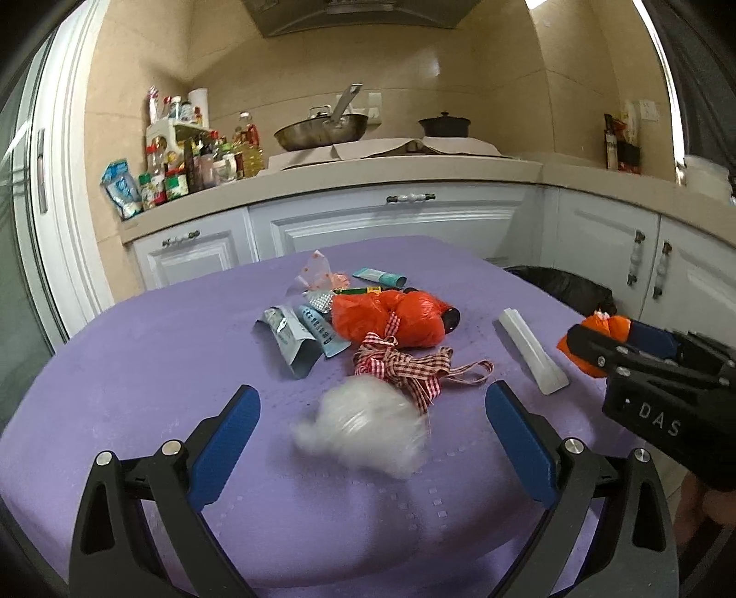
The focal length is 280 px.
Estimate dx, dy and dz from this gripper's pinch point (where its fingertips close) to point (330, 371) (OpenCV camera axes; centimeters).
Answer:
(-3.2, 1.3, 8.1)

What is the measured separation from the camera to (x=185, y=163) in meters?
0.591

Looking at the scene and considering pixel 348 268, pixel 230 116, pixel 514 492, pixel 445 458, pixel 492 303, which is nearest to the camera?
pixel 514 492

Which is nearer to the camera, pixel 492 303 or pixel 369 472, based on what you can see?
pixel 369 472

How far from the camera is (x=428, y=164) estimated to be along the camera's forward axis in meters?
0.588

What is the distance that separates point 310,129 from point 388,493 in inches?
34.07

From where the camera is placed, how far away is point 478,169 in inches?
23.64

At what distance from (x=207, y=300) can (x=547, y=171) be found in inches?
33.10

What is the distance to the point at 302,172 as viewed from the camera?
0.565 m

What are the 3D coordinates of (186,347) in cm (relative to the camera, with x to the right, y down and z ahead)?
(-20.2, 4.1, 25.6)

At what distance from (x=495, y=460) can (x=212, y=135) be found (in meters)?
1.153

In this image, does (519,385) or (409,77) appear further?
(409,77)

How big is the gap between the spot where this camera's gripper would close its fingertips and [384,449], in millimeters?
32

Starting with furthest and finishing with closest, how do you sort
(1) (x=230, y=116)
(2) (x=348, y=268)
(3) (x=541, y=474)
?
(1) (x=230, y=116) > (2) (x=348, y=268) > (3) (x=541, y=474)

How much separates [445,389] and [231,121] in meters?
1.300

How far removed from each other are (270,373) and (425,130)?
3.116 ft

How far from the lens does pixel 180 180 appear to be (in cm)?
57.4

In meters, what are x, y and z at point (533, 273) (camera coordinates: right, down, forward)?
(0.366, -0.080, 0.562)

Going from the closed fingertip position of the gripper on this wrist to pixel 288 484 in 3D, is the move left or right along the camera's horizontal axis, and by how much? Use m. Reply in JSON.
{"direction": "left", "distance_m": 0.045}

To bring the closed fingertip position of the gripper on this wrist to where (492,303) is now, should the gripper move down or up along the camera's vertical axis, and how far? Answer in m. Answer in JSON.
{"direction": "up", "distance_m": 0.041}

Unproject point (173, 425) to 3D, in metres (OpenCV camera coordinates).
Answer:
(-0.150, 0.087, 0.160)

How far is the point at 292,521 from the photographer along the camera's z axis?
0.346 ft

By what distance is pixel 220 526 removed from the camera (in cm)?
9.7

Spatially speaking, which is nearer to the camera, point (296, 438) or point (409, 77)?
point (296, 438)

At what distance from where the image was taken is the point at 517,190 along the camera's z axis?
64.7 centimetres

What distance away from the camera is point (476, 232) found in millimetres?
697

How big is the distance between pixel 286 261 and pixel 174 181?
462 mm
